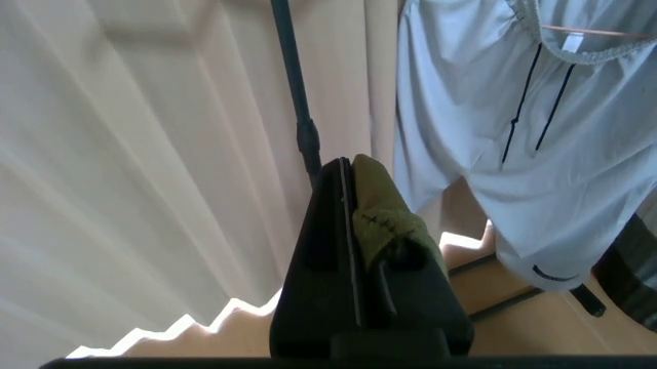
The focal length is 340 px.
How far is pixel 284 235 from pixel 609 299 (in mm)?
1020

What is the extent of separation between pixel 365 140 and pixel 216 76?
0.341 meters

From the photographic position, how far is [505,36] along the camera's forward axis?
0.529 metres

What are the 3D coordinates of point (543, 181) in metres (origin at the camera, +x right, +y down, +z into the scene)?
(0.419, 0.002, 0.634)

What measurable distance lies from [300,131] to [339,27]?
0.727ft

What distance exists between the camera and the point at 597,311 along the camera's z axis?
1005 mm

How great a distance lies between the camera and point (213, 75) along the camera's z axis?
24.47 inches

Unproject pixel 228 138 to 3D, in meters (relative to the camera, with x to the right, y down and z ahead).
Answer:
(-0.200, -0.090, 0.722)

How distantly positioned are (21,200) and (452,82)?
0.849m

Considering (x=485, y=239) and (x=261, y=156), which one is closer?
(x=261, y=156)

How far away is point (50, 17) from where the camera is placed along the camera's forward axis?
1.568 ft

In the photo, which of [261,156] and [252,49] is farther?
[261,156]

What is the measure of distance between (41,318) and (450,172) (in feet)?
3.792

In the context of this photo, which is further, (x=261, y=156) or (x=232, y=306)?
(x=232, y=306)

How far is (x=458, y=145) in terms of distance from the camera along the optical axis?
2.308ft

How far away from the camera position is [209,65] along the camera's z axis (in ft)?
1.986

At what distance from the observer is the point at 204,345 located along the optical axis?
1142mm

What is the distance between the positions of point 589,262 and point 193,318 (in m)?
1.095

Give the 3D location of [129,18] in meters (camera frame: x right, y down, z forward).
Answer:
(-0.279, -0.235, 0.491)

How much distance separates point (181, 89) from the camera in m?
0.596

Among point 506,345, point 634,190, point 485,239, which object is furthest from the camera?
point 485,239

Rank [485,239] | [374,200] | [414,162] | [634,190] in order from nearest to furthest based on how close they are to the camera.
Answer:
[374,200] < [634,190] < [414,162] < [485,239]

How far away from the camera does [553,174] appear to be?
0.614 m
